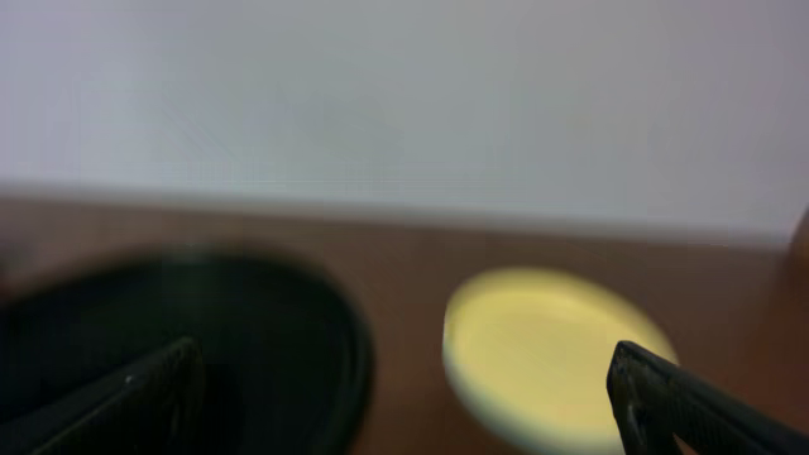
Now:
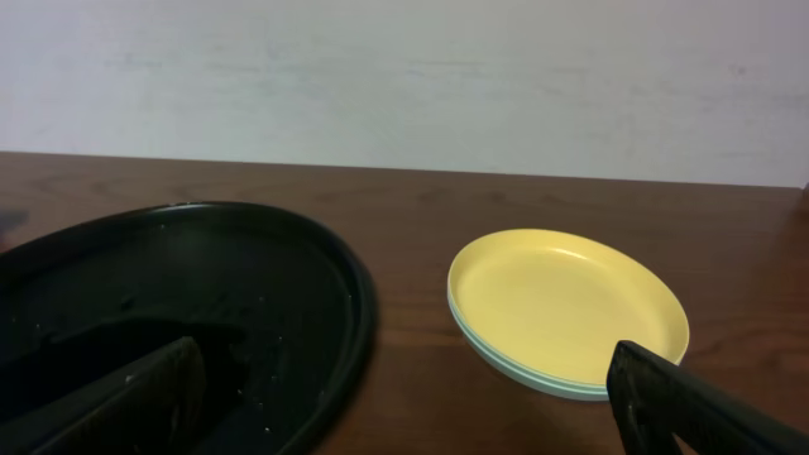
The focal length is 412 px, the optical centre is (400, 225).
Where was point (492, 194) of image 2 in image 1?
[490, 239]
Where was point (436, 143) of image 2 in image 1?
[436, 187]
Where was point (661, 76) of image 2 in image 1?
[654, 131]
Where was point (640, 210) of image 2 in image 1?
[635, 259]
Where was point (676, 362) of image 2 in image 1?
hidden
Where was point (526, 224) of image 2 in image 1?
[524, 271]
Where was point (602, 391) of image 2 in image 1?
[600, 450]
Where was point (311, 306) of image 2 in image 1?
[310, 352]
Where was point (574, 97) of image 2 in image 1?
[570, 149]
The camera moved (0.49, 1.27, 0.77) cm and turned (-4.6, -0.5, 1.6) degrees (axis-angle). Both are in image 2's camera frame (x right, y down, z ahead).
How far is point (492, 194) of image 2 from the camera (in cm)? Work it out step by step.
Match in image 1: (490, 239)
Lens distortion: small
With the camera's turn undone = (490, 239) rotated by (4.6, 0.5, -1.6) degrees = (494, 203)
Disparity in y = 203 - 194 = 9 px, too small to triangulate
Depth by eye ≈ 55.3 cm
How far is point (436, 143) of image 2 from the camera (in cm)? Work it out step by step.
Match in image 1: (436, 187)
Lens distortion: small
With the camera's turn undone = (436, 187) rotated by (4.6, 0.5, -1.6) degrees = (438, 152)
Disparity in y = 152 - 143 = 9 px, too small to triangulate
Depth by eye ≈ 58.4 cm
